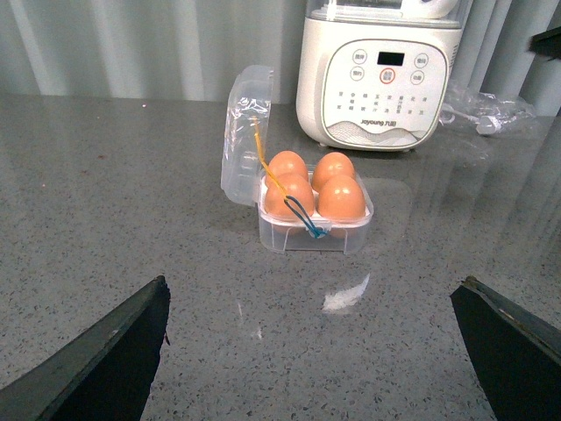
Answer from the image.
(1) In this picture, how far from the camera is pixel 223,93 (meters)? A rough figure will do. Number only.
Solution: 0.71
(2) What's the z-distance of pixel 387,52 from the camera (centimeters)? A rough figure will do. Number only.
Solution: 41
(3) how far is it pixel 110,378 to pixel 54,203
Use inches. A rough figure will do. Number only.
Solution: 14
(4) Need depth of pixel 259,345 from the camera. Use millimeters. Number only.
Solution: 226
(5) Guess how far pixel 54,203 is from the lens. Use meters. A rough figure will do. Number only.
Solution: 0.36
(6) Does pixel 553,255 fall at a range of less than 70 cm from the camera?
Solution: Yes.
